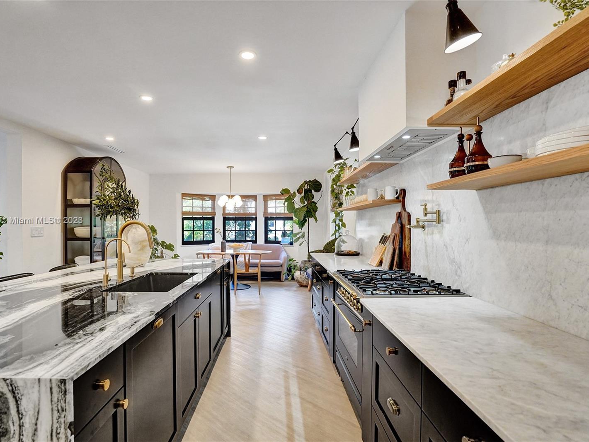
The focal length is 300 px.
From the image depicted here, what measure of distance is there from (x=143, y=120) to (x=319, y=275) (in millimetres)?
2704

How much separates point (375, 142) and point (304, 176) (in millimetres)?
5224

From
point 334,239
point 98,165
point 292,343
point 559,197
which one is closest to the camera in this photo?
point 559,197

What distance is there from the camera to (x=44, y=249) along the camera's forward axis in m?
3.89

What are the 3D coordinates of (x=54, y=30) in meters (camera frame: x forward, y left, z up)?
(1.80, 1.49, 1.18)

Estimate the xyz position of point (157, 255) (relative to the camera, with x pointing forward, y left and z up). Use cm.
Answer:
(647, 303, -76)

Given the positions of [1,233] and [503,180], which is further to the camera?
[1,233]

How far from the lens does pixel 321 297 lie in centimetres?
318

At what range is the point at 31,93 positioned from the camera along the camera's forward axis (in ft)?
8.69

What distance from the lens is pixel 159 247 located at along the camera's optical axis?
6698 millimetres

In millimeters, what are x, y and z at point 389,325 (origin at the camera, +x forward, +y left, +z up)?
(1234, -381, -425)

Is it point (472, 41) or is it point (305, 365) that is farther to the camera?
point (305, 365)

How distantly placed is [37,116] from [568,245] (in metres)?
4.57

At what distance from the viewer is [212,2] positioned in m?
1.61

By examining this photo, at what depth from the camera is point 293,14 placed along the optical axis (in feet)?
5.67

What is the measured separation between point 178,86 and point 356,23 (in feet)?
5.18

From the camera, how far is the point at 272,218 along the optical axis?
25.2ft

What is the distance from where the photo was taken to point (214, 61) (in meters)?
2.21

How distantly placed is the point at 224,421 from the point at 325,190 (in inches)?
229

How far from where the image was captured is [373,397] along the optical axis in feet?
4.98

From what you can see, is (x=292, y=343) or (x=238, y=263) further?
(x=238, y=263)

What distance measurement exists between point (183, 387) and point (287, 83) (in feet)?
7.82

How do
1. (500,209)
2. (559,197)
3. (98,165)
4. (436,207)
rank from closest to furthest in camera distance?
(559,197) < (500,209) < (436,207) < (98,165)
